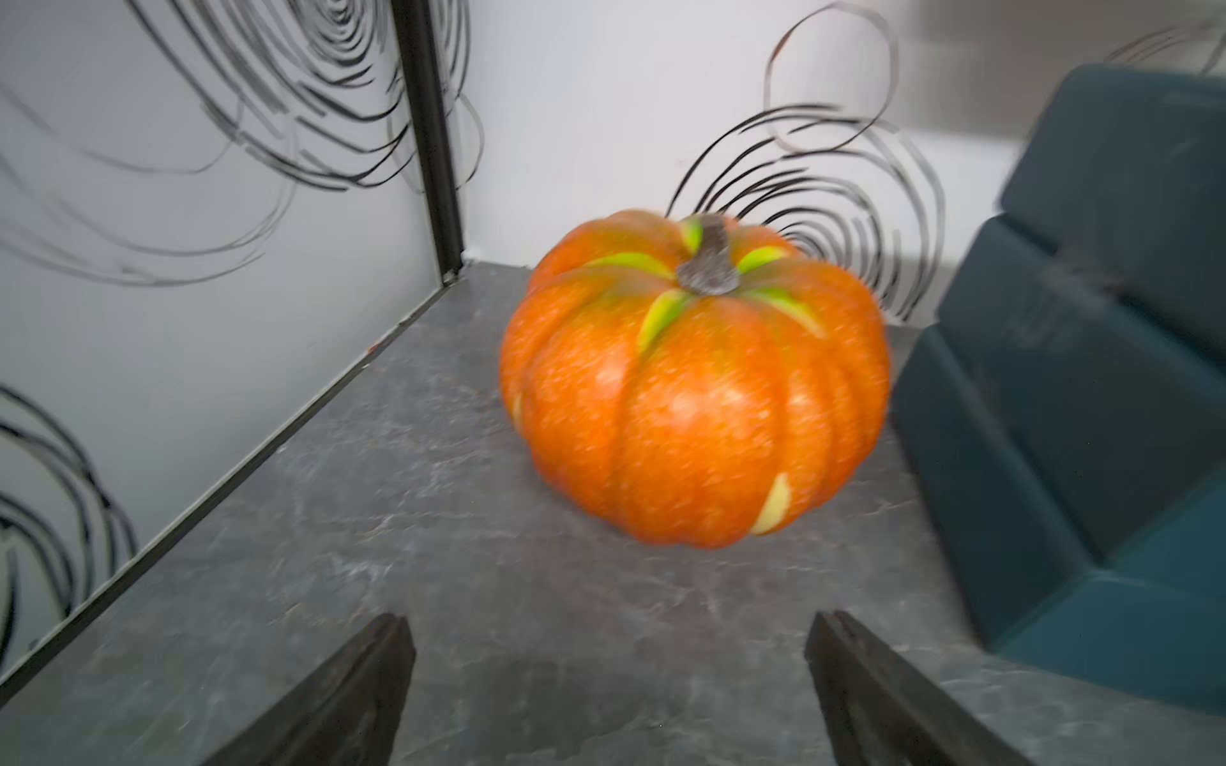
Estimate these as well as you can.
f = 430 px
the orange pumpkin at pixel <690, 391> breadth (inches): 7
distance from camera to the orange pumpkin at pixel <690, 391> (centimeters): 18
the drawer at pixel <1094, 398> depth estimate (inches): 7
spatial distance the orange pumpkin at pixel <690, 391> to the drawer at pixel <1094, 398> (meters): 0.17
